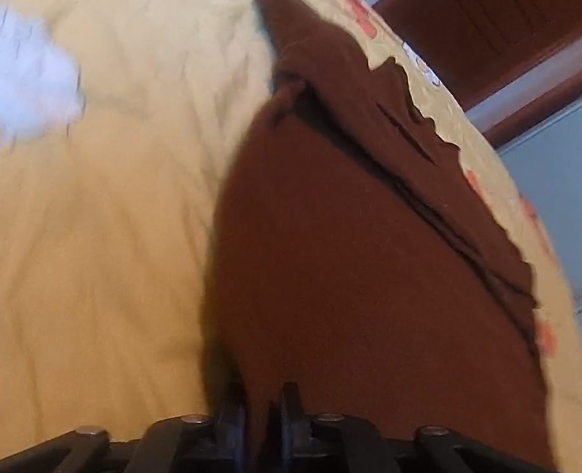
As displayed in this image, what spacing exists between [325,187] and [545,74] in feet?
9.43

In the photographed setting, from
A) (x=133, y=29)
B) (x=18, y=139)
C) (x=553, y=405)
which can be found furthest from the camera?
(x=553, y=405)

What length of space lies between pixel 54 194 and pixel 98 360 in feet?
0.17

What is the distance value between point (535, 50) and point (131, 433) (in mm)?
3105

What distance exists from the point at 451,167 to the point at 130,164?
0.41 m

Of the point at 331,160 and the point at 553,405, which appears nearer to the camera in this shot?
the point at 331,160

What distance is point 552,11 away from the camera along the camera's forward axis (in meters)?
2.31

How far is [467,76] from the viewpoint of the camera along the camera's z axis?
8.811ft

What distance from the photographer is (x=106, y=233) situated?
0.14 metres

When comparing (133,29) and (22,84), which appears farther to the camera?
(133,29)

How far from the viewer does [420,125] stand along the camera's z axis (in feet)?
1.60

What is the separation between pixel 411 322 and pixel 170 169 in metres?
0.15

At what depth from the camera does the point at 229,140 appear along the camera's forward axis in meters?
0.22

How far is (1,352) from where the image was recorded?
0.322ft

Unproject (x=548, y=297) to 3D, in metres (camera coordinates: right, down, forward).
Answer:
(0.409, 0.087, 0.678)

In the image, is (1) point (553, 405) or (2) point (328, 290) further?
(1) point (553, 405)

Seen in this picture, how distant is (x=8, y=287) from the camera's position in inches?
4.23

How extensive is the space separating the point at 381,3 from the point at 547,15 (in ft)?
3.35

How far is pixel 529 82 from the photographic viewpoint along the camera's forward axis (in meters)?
2.56

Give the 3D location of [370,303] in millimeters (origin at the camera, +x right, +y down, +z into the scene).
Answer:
(40, 32, 233)

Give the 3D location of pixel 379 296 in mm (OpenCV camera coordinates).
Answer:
(46, 30, 244)

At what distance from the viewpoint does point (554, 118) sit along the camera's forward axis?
155.5cm

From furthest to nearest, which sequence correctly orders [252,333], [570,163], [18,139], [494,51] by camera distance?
[494,51], [570,163], [252,333], [18,139]
